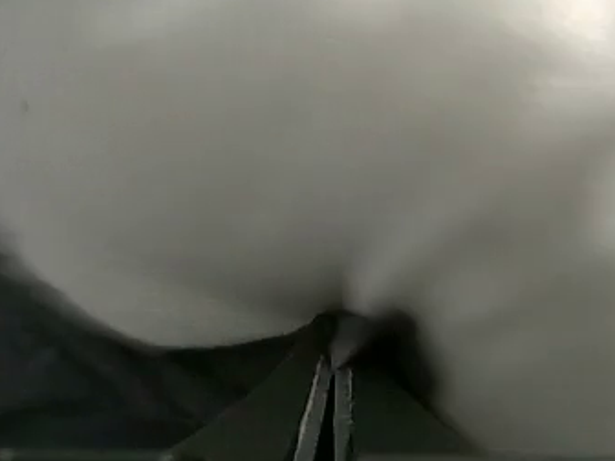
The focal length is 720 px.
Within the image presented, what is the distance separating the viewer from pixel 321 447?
0.280 feet

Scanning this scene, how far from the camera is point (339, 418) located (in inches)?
3.63

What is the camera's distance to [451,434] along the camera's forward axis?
86 millimetres

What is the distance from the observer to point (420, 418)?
90 mm

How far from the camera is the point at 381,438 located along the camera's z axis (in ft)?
0.275

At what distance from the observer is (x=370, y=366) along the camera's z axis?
0.112 metres

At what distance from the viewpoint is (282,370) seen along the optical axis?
11.2 centimetres
